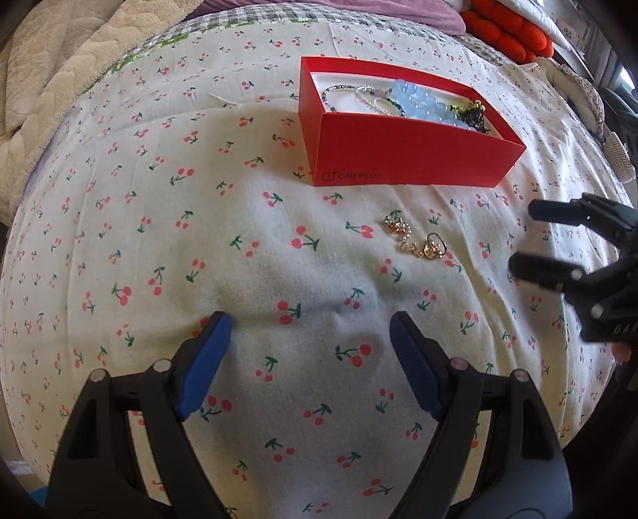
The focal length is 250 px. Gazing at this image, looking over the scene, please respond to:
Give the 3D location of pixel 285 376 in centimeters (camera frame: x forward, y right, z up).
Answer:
(10.5, -1.1, -5.9)

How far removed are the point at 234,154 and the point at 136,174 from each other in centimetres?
8.4

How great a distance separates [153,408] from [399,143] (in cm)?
16.7

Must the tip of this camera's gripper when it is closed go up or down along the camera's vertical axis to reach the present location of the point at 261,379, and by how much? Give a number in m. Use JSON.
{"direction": "down", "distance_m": 0.026}

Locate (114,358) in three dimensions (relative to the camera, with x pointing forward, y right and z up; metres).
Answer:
(0.099, -0.113, -0.062)

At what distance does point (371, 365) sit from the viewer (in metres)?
0.11

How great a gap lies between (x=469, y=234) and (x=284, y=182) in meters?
0.14

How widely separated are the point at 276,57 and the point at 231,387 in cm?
34.0

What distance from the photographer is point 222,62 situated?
227 millimetres

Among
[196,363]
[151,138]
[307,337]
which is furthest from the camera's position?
[151,138]

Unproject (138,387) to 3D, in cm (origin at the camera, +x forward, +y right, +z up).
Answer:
(5.8, -5.7, -4.6)

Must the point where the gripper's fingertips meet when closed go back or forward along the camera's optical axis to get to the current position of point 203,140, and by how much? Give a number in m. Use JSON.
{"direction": "forward", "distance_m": 0.032}

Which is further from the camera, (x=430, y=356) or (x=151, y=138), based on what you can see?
(x=151, y=138)

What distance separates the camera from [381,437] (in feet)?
0.30

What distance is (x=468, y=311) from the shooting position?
0.13 metres

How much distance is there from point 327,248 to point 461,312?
0.09 metres

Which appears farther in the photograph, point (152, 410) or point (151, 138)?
point (151, 138)

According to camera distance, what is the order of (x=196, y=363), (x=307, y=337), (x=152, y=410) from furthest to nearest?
(x=307, y=337), (x=196, y=363), (x=152, y=410)

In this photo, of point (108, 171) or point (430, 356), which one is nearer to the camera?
point (430, 356)

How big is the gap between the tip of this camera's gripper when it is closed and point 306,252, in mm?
34

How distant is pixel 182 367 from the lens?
0.226 feet

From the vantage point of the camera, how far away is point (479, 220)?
158mm

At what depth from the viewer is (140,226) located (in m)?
0.14

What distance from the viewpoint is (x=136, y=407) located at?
2.14 inches

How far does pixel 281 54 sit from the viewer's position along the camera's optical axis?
24.1cm

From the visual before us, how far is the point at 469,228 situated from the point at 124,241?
0.803 ft

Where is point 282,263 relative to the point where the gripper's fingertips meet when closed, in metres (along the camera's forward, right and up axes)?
(-0.003, -0.013, 0.029)
